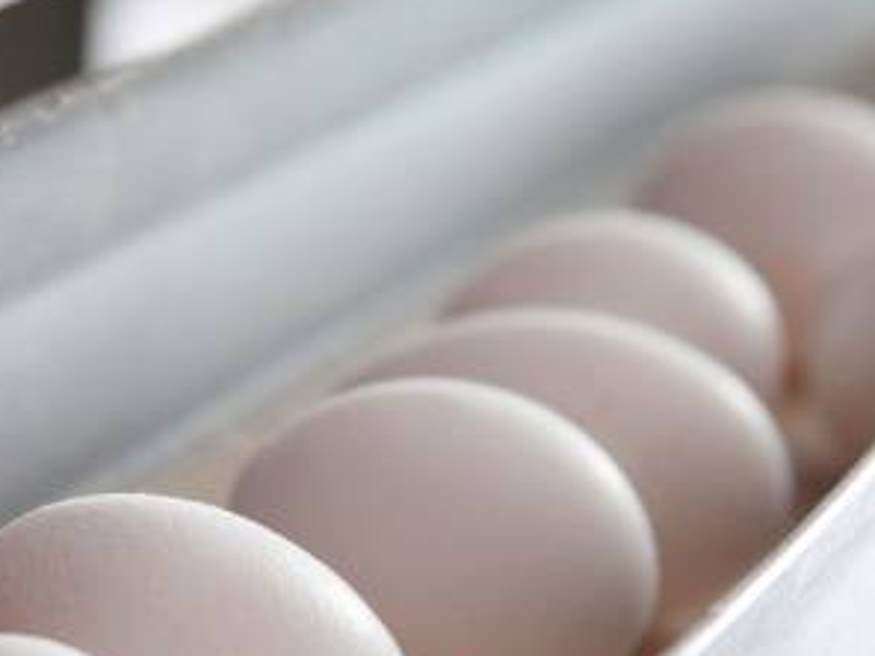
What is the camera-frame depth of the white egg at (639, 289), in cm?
61.4
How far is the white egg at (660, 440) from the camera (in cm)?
55.6
